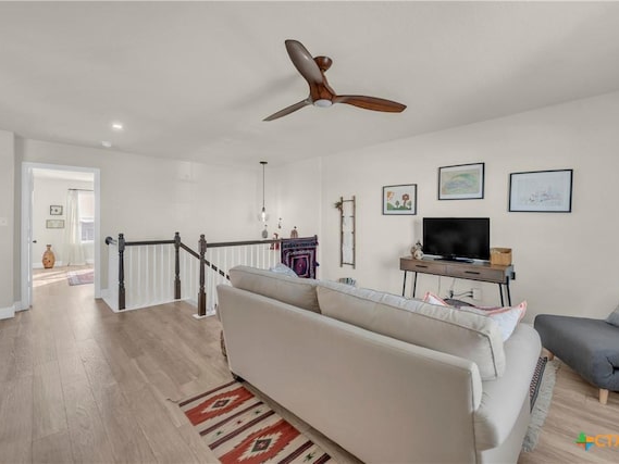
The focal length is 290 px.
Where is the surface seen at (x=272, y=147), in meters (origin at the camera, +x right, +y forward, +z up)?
(-0.59, 4.77, 1.37)

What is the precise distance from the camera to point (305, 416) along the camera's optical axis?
5.51 ft

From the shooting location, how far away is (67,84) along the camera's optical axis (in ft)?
8.49

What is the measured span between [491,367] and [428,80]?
2.30 metres

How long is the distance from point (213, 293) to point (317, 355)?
345cm

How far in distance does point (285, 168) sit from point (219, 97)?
144 inches

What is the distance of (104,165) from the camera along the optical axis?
16.0 ft

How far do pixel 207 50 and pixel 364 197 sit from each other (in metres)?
3.30

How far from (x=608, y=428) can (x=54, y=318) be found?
548cm

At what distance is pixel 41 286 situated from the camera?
5.65m

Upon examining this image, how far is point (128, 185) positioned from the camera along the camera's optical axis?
511 centimetres

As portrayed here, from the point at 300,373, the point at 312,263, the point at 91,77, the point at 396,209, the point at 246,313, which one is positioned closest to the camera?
the point at 300,373

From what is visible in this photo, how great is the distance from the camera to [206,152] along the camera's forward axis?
16.6 ft

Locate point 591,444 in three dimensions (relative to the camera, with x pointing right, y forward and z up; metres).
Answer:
(1.63, 1.63, -1.23)

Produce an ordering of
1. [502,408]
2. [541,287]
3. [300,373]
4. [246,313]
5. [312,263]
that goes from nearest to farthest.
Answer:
[502,408] < [300,373] < [246,313] < [541,287] < [312,263]

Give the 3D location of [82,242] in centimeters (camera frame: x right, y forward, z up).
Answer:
(-616, 818, -30)

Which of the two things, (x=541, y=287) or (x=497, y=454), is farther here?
(x=541, y=287)

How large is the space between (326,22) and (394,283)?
3577mm

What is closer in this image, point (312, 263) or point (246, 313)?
point (246, 313)

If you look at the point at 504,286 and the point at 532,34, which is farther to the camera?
the point at 504,286

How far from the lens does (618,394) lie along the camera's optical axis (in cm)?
209

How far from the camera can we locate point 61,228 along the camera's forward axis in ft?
26.1

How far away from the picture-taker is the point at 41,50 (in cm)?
210
